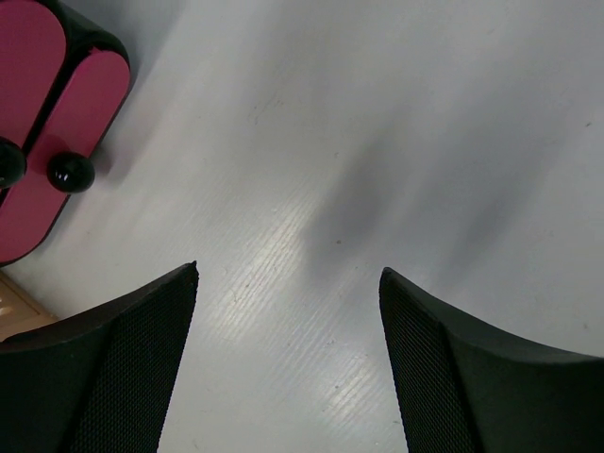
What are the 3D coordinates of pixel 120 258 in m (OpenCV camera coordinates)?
(-0.148, 0.024, 0.302)

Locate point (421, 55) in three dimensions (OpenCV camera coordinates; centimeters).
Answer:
(8.4, -12.1, 25.6)

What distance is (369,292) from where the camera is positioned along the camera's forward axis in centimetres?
27.2

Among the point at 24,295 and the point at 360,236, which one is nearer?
the point at 360,236

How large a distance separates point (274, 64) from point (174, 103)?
0.08m

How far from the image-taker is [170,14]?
0.28 m

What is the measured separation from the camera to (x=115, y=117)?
0.962 feet

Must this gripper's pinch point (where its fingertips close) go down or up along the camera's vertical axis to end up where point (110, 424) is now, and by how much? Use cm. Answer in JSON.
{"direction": "down", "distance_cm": 2.8}

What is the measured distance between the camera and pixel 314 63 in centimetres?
26.7

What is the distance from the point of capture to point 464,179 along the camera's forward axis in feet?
0.84

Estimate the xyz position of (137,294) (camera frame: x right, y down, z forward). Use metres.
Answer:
(-0.048, 0.020, 0.109)

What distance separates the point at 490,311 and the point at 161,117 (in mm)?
285

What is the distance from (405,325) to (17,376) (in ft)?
0.30

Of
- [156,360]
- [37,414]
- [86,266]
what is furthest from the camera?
[86,266]

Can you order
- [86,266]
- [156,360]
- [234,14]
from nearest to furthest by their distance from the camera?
[156,360] → [234,14] → [86,266]

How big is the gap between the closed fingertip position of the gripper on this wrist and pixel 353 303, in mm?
139

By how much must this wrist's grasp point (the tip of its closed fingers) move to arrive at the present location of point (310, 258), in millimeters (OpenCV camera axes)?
(14, 4, 128)

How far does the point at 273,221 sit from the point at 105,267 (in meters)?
0.15

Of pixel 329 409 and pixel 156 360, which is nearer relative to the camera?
pixel 156 360

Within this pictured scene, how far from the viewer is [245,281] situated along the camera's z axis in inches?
11.30

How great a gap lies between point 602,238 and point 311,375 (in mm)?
225

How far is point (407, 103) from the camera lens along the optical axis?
0.26m

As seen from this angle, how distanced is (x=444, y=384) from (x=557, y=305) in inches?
8.90

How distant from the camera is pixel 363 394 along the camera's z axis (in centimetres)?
27.8

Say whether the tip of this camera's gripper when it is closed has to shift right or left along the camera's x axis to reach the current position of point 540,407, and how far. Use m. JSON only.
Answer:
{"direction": "right", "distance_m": 0.040}

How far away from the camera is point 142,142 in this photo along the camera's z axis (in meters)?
0.29

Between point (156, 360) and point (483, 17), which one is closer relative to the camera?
point (156, 360)
